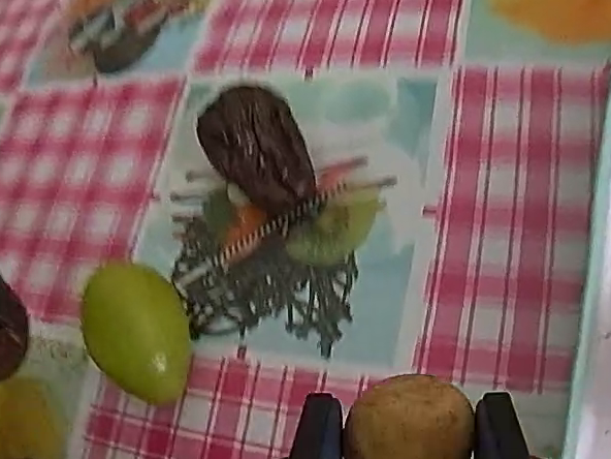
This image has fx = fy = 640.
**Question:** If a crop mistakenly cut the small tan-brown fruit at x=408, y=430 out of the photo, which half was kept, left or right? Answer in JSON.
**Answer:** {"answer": "left"}

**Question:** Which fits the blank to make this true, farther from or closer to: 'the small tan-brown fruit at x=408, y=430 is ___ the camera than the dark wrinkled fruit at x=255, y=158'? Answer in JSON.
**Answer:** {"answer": "closer to"}

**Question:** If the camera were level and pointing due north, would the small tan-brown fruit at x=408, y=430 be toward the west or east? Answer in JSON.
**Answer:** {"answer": "east"}

